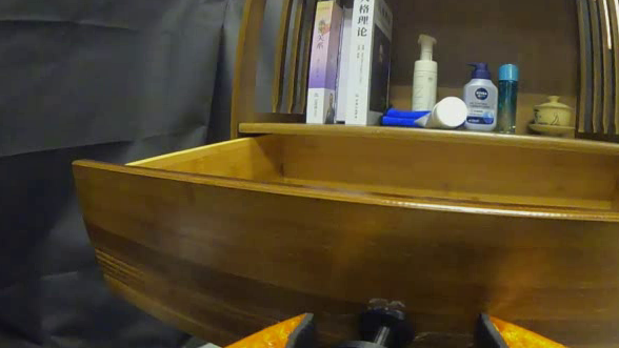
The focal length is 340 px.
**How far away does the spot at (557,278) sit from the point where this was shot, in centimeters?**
10.5cm

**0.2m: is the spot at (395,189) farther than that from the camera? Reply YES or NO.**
YES

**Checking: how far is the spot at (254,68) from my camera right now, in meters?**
0.457m

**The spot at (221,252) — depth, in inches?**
6.9in

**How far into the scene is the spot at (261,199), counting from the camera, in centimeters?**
15.3cm

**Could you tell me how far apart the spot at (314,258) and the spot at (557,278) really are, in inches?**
4.1in

